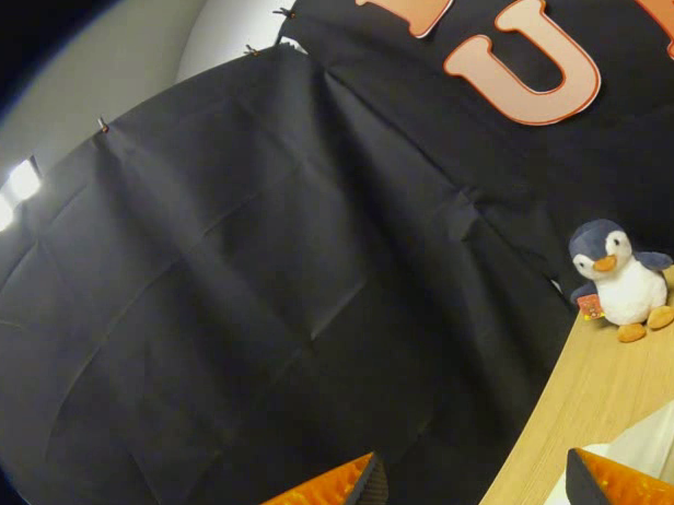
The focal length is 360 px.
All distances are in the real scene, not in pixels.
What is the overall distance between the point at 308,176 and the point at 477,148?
43.3cm

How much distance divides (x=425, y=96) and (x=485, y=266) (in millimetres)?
573

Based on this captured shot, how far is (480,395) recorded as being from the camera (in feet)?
2.99

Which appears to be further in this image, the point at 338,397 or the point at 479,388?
the point at 479,388

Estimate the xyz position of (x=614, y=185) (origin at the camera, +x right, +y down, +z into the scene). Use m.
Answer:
(0.570, -0.200, 0.597)

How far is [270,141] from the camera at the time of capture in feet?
3.00

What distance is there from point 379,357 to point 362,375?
0.07m

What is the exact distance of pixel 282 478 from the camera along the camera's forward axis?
25.78 inches

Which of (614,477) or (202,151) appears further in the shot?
(202,151)

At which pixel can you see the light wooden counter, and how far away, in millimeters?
[634, 385], 351 millimeters

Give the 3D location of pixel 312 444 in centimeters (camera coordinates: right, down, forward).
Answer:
(-9.0, 47.6, 70.6)

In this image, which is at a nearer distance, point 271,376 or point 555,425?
point 555,425

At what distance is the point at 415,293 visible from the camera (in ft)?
2.99

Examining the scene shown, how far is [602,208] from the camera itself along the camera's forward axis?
0.66 metres

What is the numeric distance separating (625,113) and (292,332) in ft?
2.84

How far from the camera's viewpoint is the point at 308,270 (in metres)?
0.84

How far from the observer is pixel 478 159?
854 mm

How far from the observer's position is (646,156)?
49.3 cm
